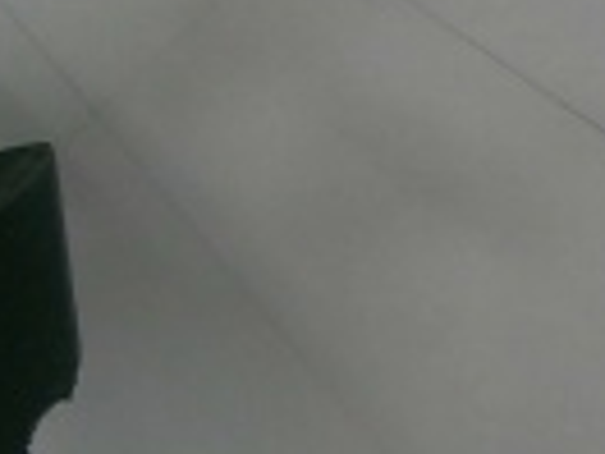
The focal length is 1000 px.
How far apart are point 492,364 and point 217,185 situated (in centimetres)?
10.6

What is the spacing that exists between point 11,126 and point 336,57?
12.3cm

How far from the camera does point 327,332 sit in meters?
0.254

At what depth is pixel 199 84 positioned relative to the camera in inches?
12.69

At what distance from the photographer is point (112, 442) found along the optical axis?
0.271 m

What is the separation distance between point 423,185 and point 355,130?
0.101 ft

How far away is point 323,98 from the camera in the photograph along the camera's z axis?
294mm

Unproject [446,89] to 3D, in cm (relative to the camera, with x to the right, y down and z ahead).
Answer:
(4.0, -3.8, 27.2)

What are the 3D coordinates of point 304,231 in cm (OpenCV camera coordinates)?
(0.2, 0.1, 27.3)

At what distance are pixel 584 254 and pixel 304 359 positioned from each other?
7.4cm

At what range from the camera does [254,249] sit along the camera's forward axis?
0.278 metres

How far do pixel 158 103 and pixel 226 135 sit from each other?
3.4cm

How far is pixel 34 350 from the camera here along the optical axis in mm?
89

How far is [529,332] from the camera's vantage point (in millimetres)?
227

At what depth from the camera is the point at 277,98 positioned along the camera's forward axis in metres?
0.303

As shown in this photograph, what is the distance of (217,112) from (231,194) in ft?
0.108

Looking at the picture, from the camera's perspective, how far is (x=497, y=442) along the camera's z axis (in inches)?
8.60

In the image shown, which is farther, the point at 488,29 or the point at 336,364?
the point at 488,29

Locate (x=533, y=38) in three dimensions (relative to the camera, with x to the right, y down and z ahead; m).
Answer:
(0.064, -0.052, 0.267)
